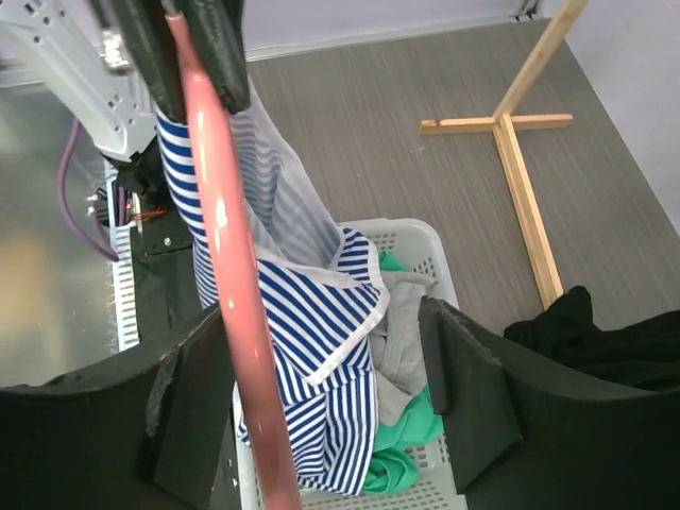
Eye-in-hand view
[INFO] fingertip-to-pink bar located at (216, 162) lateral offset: left by 3.2 centimeters
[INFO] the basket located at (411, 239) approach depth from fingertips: 28.3 centimeters
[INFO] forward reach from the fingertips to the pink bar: 1.2 centimeters
